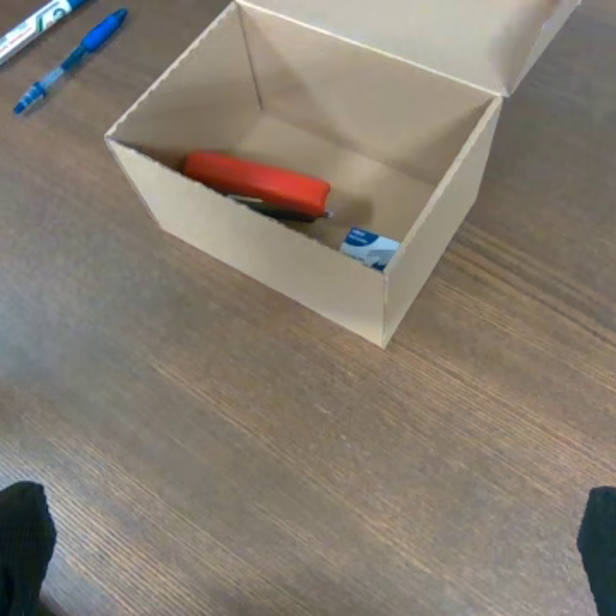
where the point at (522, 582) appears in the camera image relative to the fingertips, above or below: Below.
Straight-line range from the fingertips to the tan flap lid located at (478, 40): 33.0 cm.
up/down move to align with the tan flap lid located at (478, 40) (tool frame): Up by 7.9 cm.
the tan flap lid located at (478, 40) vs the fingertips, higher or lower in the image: Higher.
